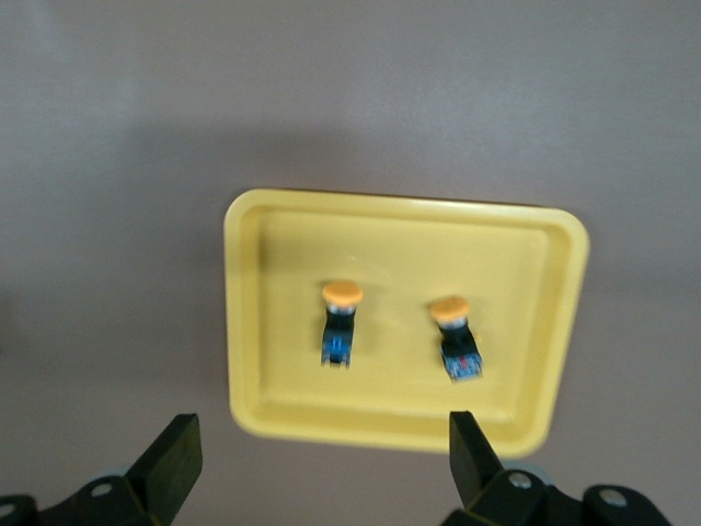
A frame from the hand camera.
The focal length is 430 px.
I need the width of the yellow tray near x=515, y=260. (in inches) 13.1in
